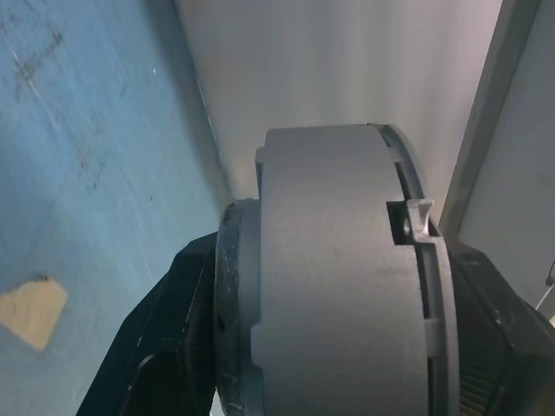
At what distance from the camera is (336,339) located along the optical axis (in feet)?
0.201

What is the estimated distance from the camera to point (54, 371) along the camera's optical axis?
0.429 ft

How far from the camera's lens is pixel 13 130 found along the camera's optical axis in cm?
13.5

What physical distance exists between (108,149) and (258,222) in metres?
0.171

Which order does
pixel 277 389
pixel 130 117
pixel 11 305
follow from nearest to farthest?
pixel 277 389 → pixel 11 305 → pixel 130 117

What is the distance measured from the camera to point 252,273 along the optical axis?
0.072 m

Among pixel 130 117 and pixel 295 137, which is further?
pixel 130 117

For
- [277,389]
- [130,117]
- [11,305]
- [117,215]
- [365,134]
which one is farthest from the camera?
[130,117]

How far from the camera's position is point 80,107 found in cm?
19.0

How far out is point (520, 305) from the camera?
6.2cm

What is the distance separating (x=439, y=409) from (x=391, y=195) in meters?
0.040

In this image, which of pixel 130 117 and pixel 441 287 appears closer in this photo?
pixel 441 287

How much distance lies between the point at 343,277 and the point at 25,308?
11.6 cm

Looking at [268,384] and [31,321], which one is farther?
[31,321]

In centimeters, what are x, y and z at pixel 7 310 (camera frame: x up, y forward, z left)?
(-3.3, 11.5, 8.7)

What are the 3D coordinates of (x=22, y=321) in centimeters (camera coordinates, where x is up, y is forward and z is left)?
(-3.8, 12.1, 8.6)

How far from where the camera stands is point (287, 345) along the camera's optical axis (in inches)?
2.39

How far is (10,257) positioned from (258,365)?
0.106m

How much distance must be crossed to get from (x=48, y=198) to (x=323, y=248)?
5.14 inches

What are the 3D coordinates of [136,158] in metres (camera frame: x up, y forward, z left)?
(0.035, 0.257, 0.099)

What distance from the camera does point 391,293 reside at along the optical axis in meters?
0.063

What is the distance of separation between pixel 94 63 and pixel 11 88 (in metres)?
0.089

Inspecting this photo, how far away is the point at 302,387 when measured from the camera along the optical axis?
0.197ft
